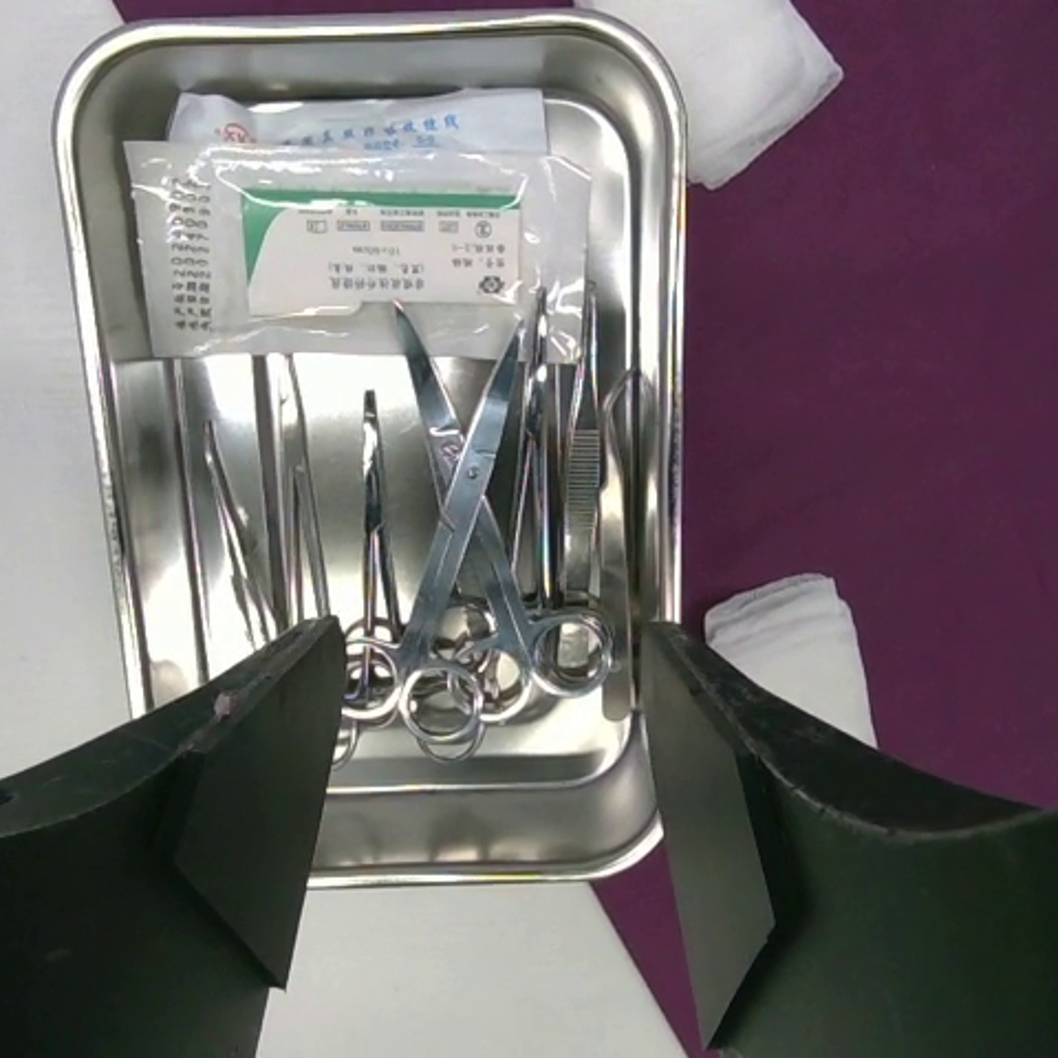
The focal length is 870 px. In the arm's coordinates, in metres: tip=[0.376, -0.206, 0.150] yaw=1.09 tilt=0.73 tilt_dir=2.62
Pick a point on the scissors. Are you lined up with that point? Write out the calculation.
Scissors: at (525, 638)
Going straight down, the gripper lands at: (494, 528)
Error right in the image ~ 0.009 m
Error up in the image ~ -0.036 m
Image right, in the arm's axes = (cos(yaw), sin(yaw)) = (cos(1.09), sin(1.09)) = (0.462, 0.887)
Image up, in the arm's axes = (-sin(yaw), cos(yaw)) = (-0.887, 0.462)
Move = error right * image right + error up * image up = 0.009 * (0.462, 0.887) + (-0.036) * (-0.887, 0.462) = (0.036, -0.009) m
Target = tip + move = (0.376, -0.206) + (0.036, -0.009) = (0.412, -0.215) m
Distance to move = sqrt(0.036**2 + (-0.009)**2) = 0.037 m
Lined up (within 0.02 m)? 0.037 >= 0.02, so no
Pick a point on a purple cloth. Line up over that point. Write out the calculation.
Purple cloth: at (955, 292)
Going straight down, the gripper lands at: (494, 528)
Error right in the image ~ 0.145 m
Error up in the image ~ 0.072 m
Image right, in the arm's axes = (cos(yaw), sin(yaw)) = (cos(1.09), sin(1.09)) = (0.462, 0.887)
Image up, in the arm's axes = (-sin(yaw), cos(yaw)) = (-0.887, 0.462)
Move = error right * image right + error up * image up = 0.145 * (0.462, 0.887) + 0.072 * (-0.887, 0.462) = (0.003, 0.162) m
Target = tip + move = (0.376, -0.206) + (0.003, 0.162) = (0.379, -0.044) m
Distance to move = sqrt(0.003**2 + 0.162**2) = 0.162 m
Lined up already (within 0.02 m)? 0.162 >= 0.02, so no
